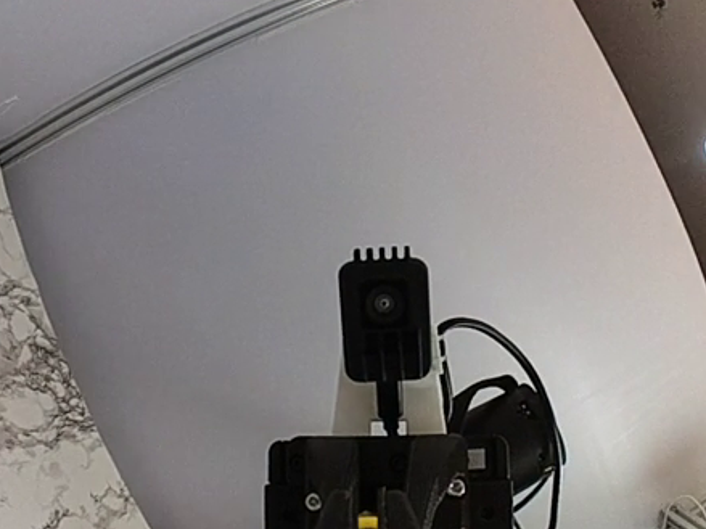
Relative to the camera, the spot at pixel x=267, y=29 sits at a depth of 75.8 cm.
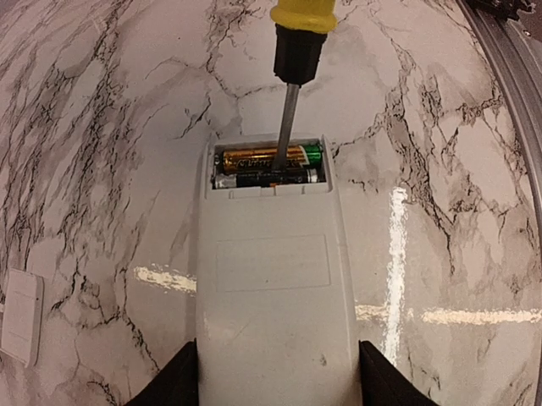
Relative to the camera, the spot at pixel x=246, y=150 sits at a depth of 12.0 cm.
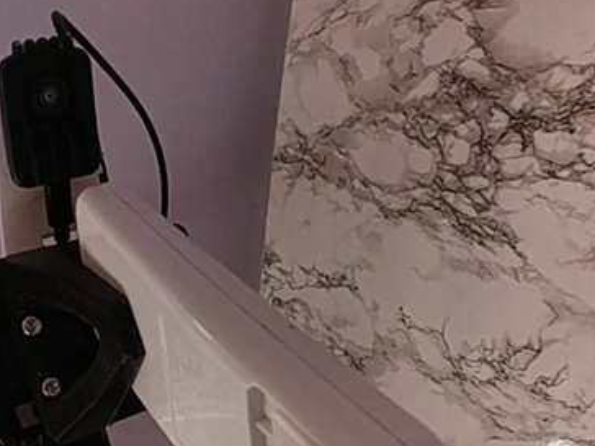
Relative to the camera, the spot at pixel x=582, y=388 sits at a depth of 33.2 cm.
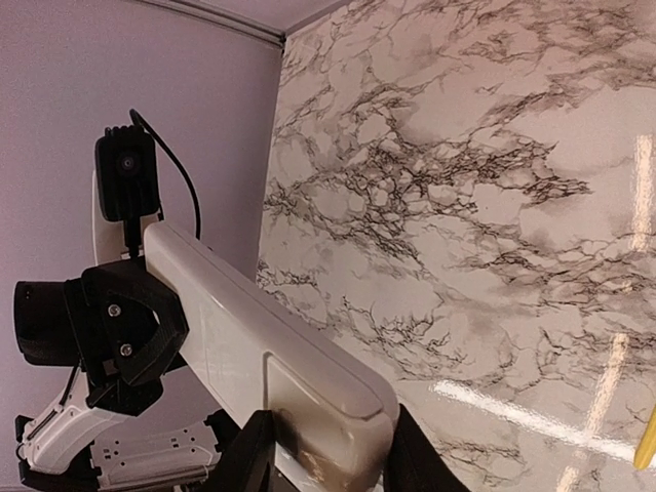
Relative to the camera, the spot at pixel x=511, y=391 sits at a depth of 29.9 cm.
